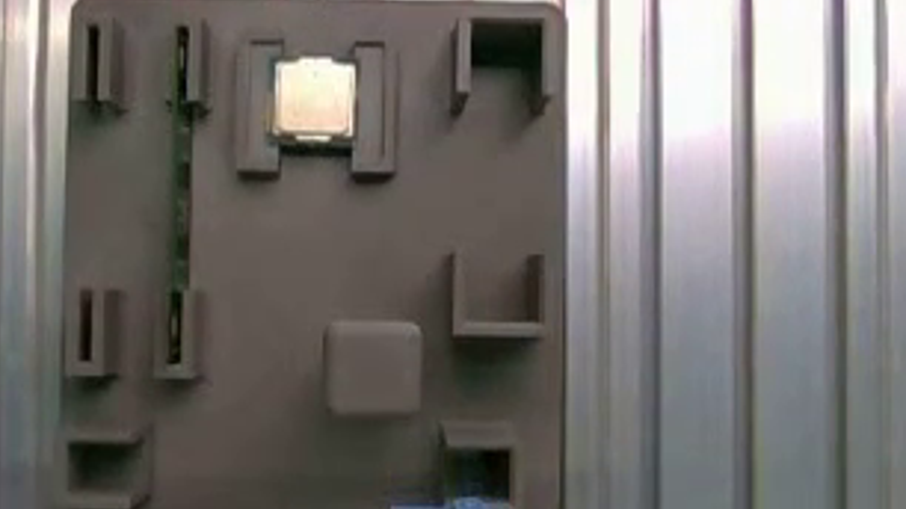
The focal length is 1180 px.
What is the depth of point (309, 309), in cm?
48.3
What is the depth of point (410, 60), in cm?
48.4
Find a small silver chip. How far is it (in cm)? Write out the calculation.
Position in the image: (315, 87)
Opposite edges: (315, 57), (315, 143)
Span in pixels = 143 - 57 = 86 px
Real span ≈ 3.5 cm
Distance from the camera = focal length · real span / span in pixels = 1180 · 3.5 / 86 = 48.0 cm
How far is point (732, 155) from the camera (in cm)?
49.5
